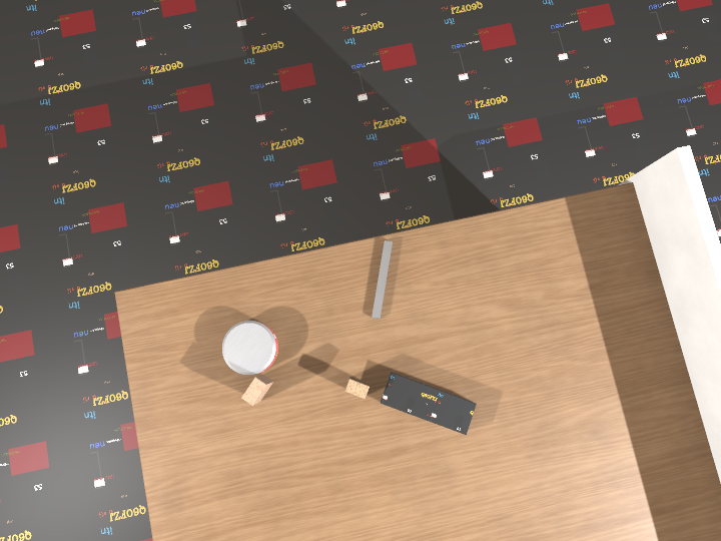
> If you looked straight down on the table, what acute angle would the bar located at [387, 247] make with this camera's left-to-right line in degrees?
80
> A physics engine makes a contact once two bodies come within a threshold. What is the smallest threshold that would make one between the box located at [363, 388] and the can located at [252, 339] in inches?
4.8
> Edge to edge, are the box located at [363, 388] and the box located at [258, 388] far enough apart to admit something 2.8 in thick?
Yes.
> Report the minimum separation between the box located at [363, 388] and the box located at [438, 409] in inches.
1.0
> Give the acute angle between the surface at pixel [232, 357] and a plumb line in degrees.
89
